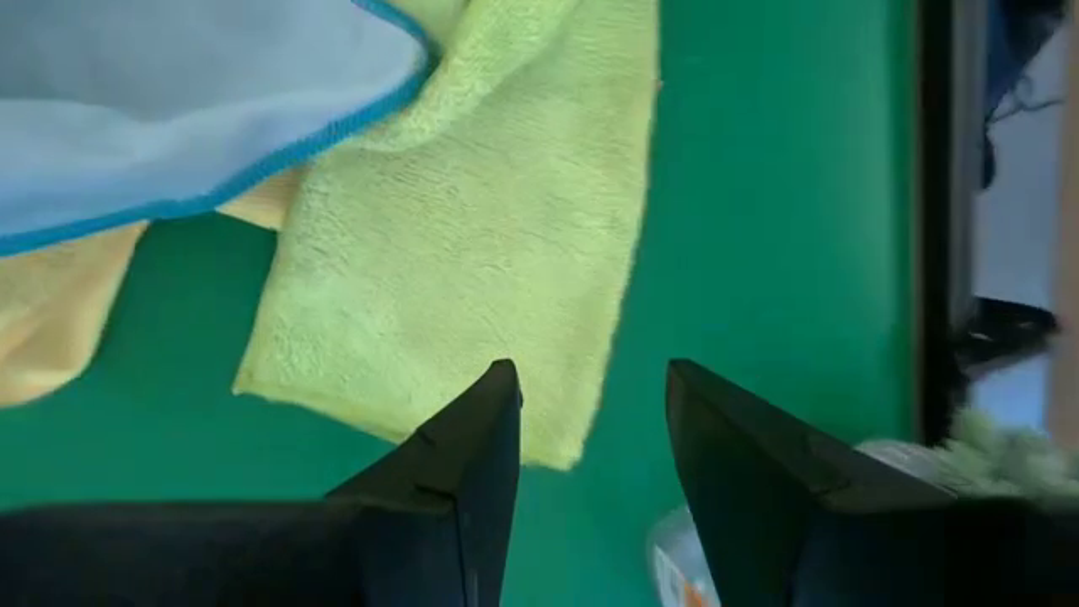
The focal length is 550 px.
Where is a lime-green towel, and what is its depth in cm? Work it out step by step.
Pixel: (456, 260)
Edges: (313, 170), (632, 245)
Span in the image = √((632 − 313)² + (245 − 170)²) = 328 px
Actual span ≈ 13.0 cm
Depth = focal length × actual span ÷ span in the image = 550 × 13.0 ÷ 328 = 21.8 cm
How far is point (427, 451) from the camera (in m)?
0.068
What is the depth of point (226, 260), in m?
0.198
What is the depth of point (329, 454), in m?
0.224
